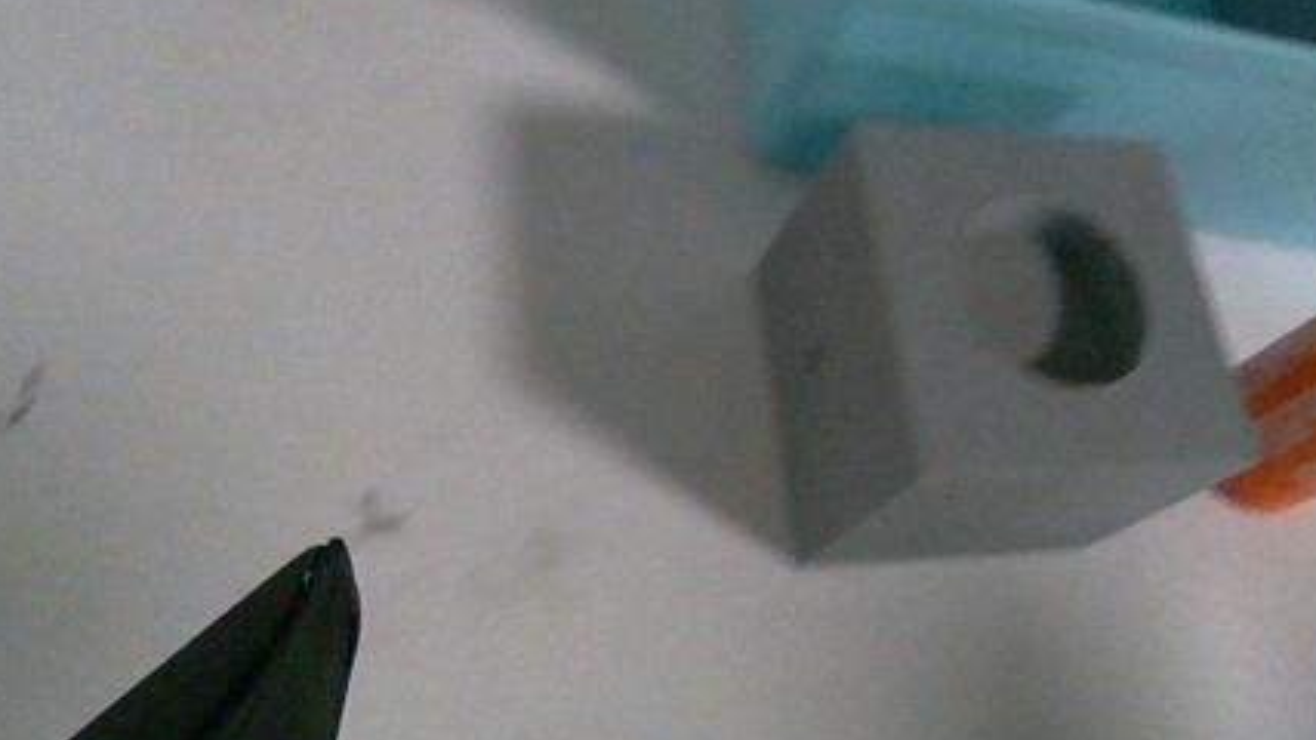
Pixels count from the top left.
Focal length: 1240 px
From this photo, how wide is the cube at pixel (1000, 371) (centimeters)? Roughly is fine. Digits only.
Answer:
11
Give me the depth of the cube at pixel (1000, 371). Measure in centimeters. Roughly is fine. Digits only.
Answer:
28
